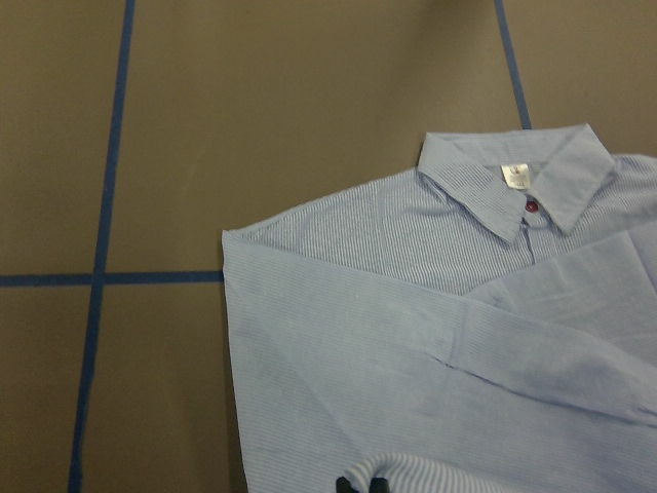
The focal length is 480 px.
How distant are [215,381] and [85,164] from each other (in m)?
0.226

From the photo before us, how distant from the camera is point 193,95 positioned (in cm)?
45.9

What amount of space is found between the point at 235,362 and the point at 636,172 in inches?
16.51

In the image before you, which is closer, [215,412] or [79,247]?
[215,412]

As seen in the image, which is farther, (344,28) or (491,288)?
(344,28)

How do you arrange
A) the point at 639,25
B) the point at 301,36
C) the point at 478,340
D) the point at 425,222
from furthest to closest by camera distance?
the point at 639,25
the point at 301,36
the point at 425,222
the point at 478,340

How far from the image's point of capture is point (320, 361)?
37.9 centimetres

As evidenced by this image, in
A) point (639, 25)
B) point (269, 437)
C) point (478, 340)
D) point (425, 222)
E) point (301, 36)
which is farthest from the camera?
point (639, 25)

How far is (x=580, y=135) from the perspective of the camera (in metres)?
0.477

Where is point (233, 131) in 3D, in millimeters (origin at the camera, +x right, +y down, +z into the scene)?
(-90, -110, 448)

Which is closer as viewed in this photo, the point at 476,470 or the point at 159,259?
the point at 476,470

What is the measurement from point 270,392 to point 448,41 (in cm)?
39.8

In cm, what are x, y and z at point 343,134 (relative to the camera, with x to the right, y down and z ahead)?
(1.4, -11.0, 45.7)

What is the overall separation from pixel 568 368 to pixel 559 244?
109 mm

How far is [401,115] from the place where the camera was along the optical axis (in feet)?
1.541

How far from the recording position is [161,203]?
1.372 feet

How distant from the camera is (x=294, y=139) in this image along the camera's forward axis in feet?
1.479

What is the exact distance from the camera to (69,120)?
44.0 centimetres

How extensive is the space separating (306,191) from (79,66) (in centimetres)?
25.5

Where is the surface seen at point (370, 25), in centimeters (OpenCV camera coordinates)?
(4.4, -23.8, 50.6)

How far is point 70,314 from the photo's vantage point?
38.0 cm

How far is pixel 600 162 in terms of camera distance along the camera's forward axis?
0.466m

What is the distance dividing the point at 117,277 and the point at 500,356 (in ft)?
1.050
